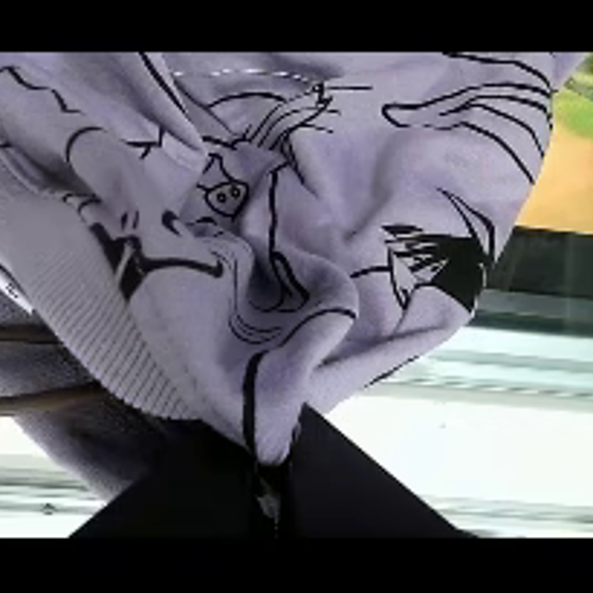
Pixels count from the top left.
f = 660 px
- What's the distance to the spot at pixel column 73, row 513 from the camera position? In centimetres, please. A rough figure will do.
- 40 cm
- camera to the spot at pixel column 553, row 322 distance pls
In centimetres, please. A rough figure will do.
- 37 cm
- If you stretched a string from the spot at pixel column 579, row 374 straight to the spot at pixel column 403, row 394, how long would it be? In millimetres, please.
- 101 mm
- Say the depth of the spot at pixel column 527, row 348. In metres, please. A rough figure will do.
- 0.38 m
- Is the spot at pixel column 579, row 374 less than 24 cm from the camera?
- No
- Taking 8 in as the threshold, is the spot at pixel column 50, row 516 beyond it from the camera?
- Yes
